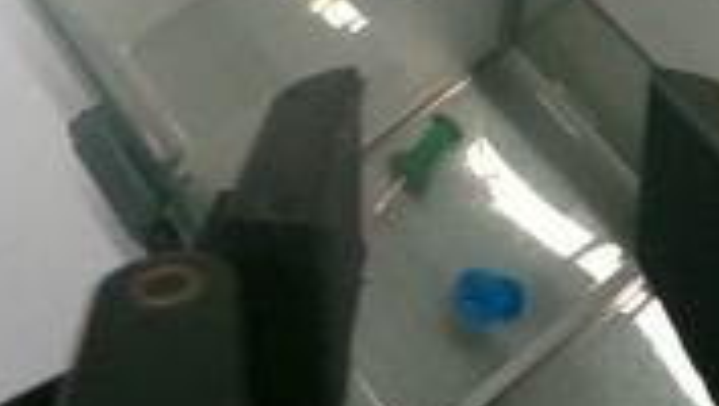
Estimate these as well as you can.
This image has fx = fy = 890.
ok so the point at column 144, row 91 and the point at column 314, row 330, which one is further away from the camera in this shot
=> point at column 144, row 91
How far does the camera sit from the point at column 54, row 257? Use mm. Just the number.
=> 167
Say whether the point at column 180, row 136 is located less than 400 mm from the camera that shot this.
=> Yes
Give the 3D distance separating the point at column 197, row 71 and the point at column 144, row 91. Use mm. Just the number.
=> 11
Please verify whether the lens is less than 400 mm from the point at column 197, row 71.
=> Yes
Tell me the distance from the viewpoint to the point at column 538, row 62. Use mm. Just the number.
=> 161
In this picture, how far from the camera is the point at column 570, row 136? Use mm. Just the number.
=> 160
